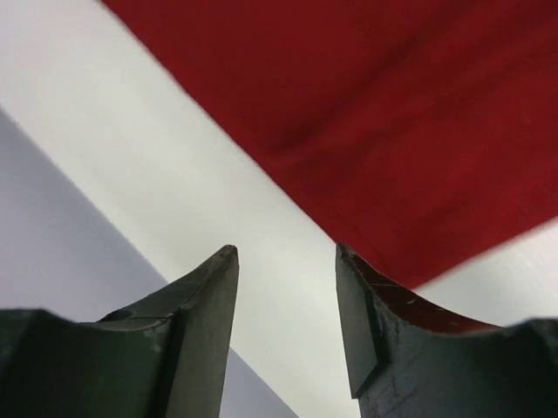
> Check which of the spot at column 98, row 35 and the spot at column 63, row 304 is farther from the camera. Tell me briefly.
the spot at column 63, row 304
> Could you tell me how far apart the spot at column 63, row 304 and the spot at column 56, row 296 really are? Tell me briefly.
Roughly 1.1cm in a straight line.
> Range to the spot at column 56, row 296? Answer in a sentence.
I'd estimate 34.7cm.
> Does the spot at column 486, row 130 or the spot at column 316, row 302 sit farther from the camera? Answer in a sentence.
It's the spot at column 316, row 302.
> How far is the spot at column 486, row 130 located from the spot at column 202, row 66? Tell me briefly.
Approximately 18.7cm.
